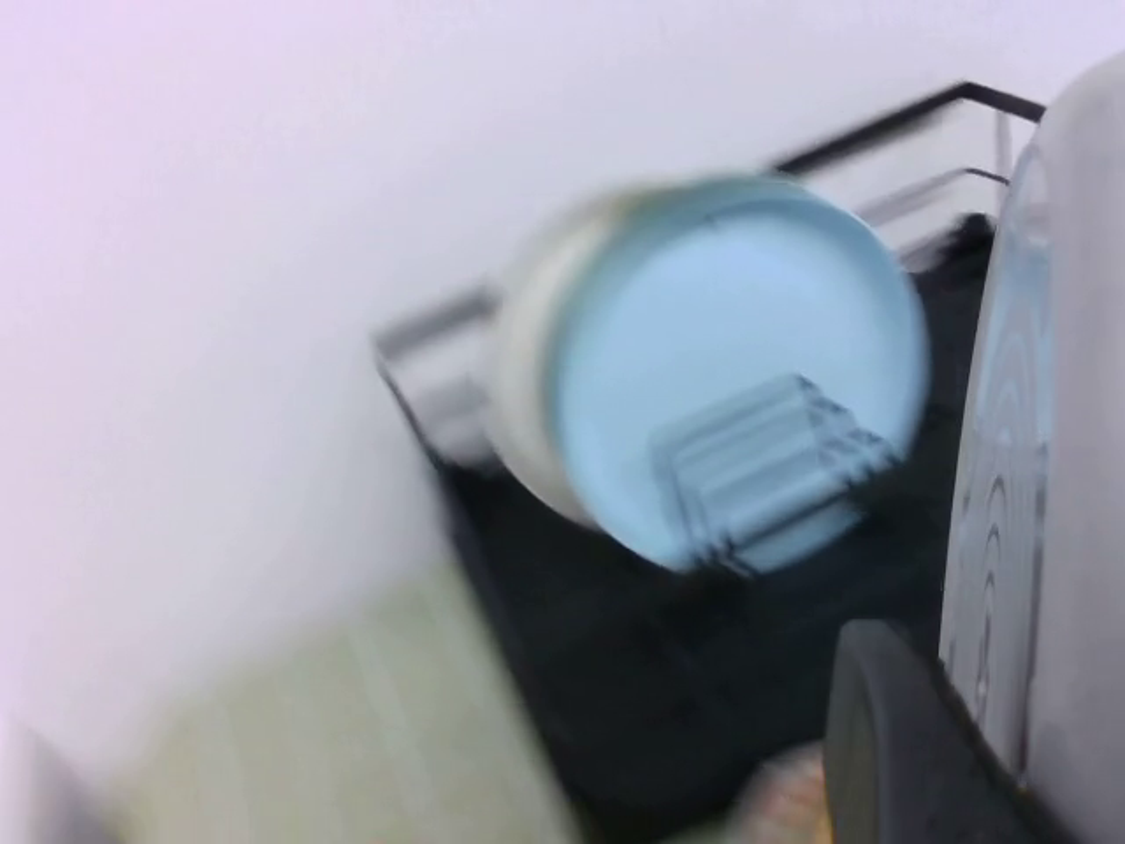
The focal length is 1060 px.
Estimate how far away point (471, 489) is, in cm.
71.0
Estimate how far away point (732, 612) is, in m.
0.54
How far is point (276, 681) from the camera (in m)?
0.66
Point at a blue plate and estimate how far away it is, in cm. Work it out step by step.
Position in the image: (735, 289)
Edges: (557, 444), (898, 266)
Size in the image = sqrt((898 - 557)**2 + (444 - 266)**2) = 385 px
Real size ~ 19.1 cm
Depth = focal length * real size / size in the image = 1060 * 19.1 / 385 = 52.6 cm
